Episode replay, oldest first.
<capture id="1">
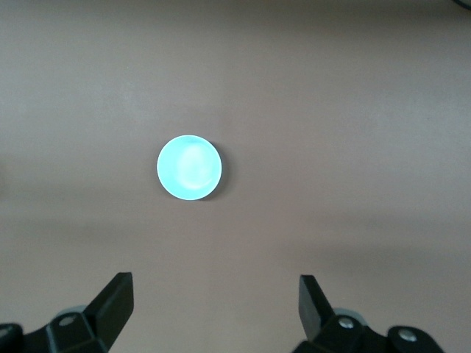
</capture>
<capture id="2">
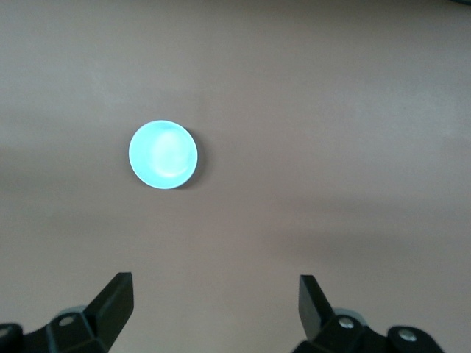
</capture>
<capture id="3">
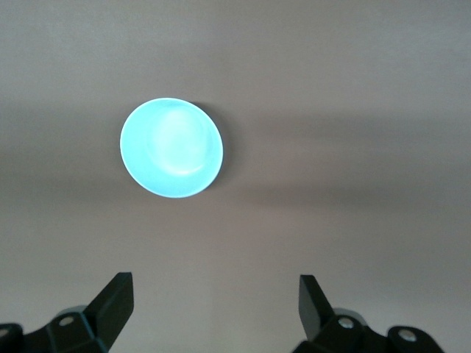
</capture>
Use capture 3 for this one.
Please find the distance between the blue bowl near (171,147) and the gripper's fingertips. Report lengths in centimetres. 24.2 centimeters
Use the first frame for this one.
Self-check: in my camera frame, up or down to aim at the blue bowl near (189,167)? Up
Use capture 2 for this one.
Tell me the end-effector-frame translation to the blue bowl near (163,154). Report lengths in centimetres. 12.6 centimeters left, 5.9 centimeters up, 38.4 centimeters forward
